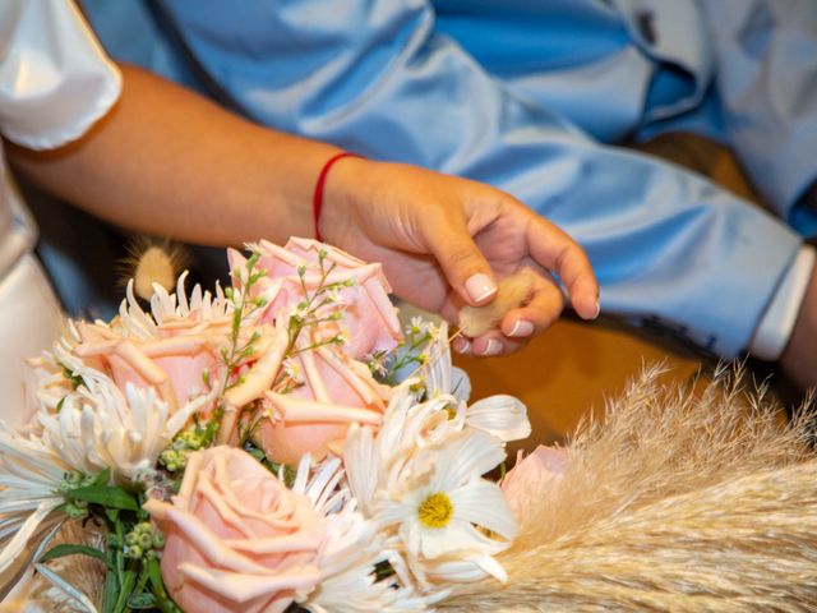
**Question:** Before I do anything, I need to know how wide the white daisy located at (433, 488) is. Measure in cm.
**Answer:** 7.8 centimetres

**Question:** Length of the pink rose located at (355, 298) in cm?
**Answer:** around 8.1 centimetres

